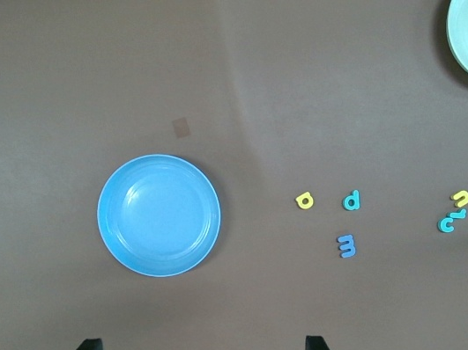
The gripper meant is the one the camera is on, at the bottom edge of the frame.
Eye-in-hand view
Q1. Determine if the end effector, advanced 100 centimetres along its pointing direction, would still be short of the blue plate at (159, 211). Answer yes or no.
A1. No

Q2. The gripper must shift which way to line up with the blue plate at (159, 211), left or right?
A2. Left

